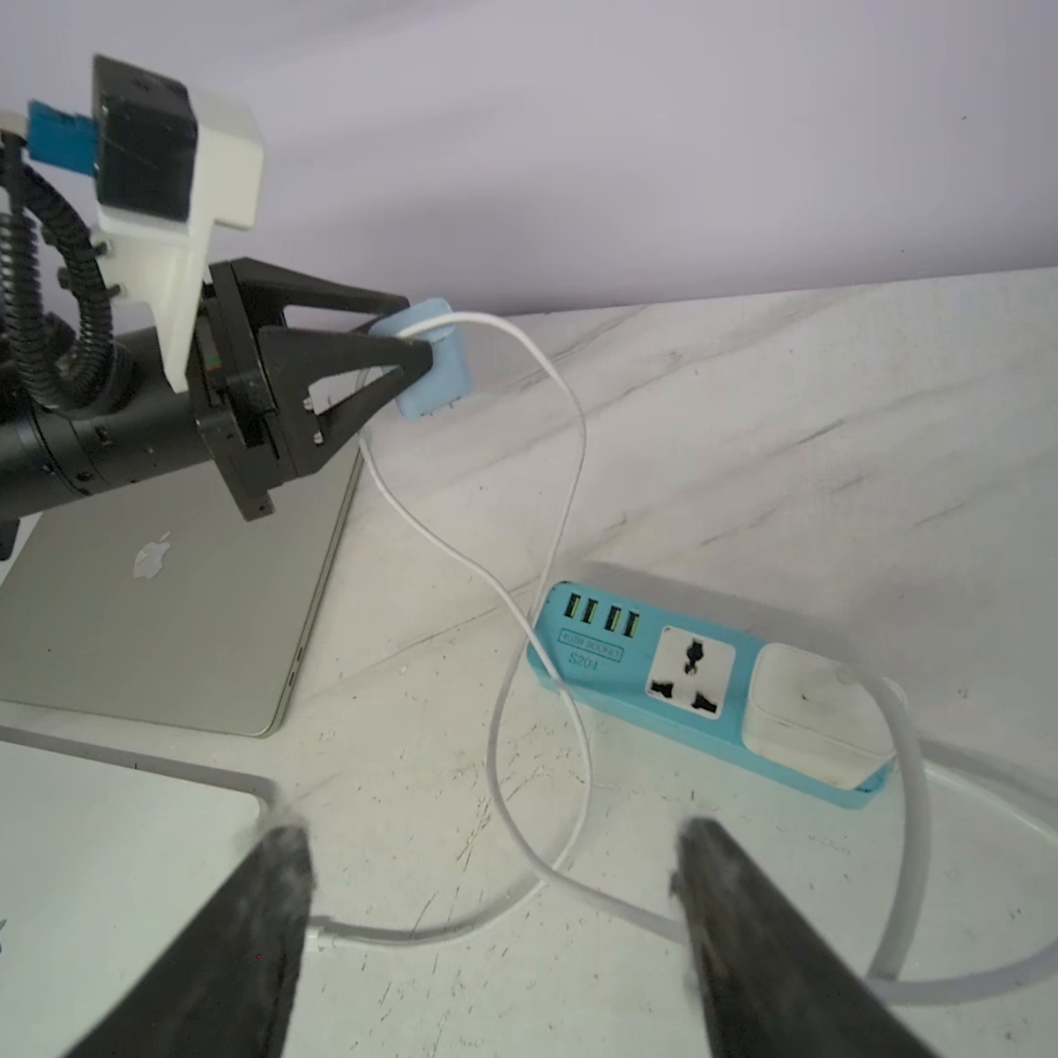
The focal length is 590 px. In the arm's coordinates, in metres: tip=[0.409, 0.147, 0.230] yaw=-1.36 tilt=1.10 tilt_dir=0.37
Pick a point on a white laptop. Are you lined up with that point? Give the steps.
White laptop: at (18, 871)
Where the gripper would land if it went straight down: (632, 930)
Error right in the image ≈ -0.361 m
Error up in the image ≈ 0.028 m
Image right, in the arm's axes = (cos(yaw), sin(yaw)) = (cos(-1.36), sin(-1.36)) = (0.209, -0.978)
Image up, in the arm's axes = (-sin(yaw), cos(yaw)) = (0.978, 0.209)
Move = error right × image right + error up × image up = -0.361 × (0.209, -0.978) + 0.028 × (0.978, 0.209) = (-0.048, 0.359) m
New position = tip + move = (0.409, 0.147) + (-0.048, 0.359) = (0.361, 0.506) m
Length of the move = √((-0.048)² + 0.359²) = 0.362 m
Lined up (within 0.02 m)? 0.362 ≥ 0.02, so no
